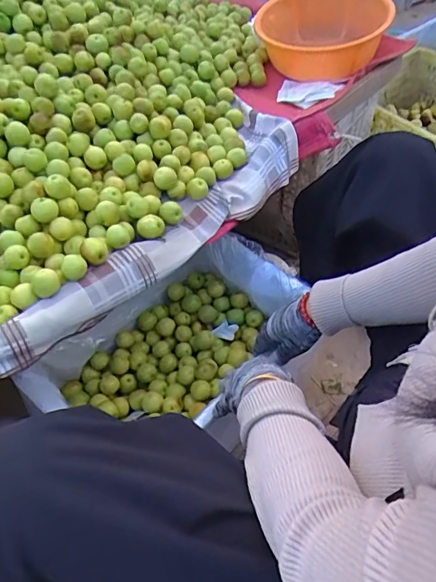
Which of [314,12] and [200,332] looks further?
[314,12]

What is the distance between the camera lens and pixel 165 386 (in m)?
0.787

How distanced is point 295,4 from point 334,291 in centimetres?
73.8

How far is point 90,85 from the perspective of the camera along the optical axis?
818mm

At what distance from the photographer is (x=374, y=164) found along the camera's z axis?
0.601 metres

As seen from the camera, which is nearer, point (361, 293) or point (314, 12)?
point (361, 293)

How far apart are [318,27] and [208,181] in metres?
0.523

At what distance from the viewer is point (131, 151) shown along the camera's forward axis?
756mm

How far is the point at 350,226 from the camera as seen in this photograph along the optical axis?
59.8cm

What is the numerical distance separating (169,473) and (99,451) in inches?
2.31

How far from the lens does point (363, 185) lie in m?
0.598

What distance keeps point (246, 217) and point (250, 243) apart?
0.084m

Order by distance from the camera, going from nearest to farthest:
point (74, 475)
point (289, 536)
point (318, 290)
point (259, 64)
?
1. point (289, 536)
2. point (74, 475)
3. point (318, 290)
4. point (259, 64)

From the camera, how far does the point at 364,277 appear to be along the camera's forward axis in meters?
0.542

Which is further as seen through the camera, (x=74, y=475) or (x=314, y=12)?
(x=314, y=12)

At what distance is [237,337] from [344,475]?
1.725 ft

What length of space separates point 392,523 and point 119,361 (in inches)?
25.27

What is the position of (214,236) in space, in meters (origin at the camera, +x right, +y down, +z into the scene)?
(-0.005, -0.083, 0.709)

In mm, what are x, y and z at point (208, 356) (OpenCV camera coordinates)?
(-17, 116, 829)

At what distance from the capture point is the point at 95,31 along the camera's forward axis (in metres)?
0.867

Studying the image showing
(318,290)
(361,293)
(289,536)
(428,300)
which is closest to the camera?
(289,536)

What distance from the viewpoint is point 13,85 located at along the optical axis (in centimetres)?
78.6

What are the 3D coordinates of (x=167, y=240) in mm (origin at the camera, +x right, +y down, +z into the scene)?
(-73, -72, 668)
